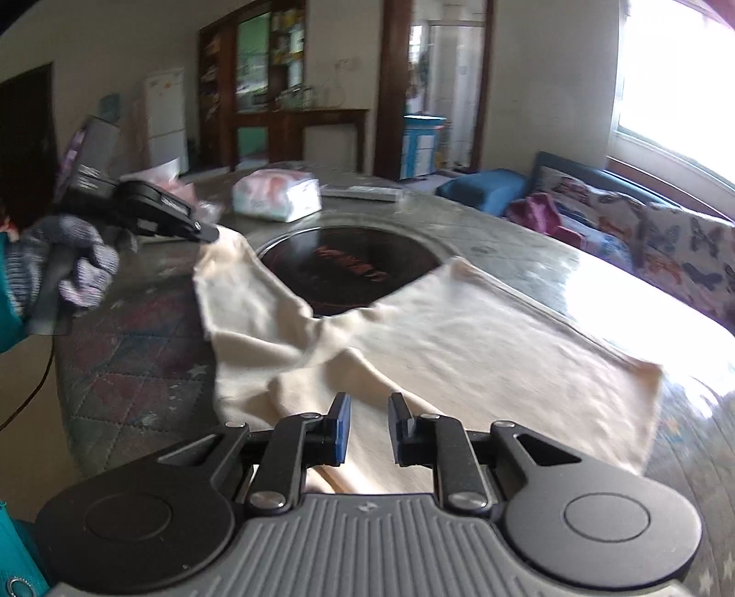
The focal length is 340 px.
Query: Tell me how far it is between point (x=579, y=500) and the speckled knitted glove @ (x=88, y=282).
Result: Around 31.9 cm.
Query: Compute the norm of the vector from the round bench @ (x=528, y=248) to the cream garment @ (x=459, y=339).
Result: Around 28.3 cm.
Query: From the viewpoint of this shot, is the dark glossy disc @ (x=349, y=266) under 30 cm away?
Result: No.
Query: please estimate depth for the round bench @ (x=528, y=248)
Result: Around 48.1 cm.
Query: Camera-to-quilted grey mat @ (x=133, y=367) range?
Result: Around 24.8 cm.
Query: Estimate, in the real 3D scene, the distance from the dark glossy disc @ (x=349, y=266) to the quilted grey mat @ (x=133, y=367).
Result: Around 26.6 cm.
Query: Of the cream garment @ (x=459, y=339) and point (x=430, y=71), which lies nearer to the camera?
Result: The cream garment @ (x=459, y=339).
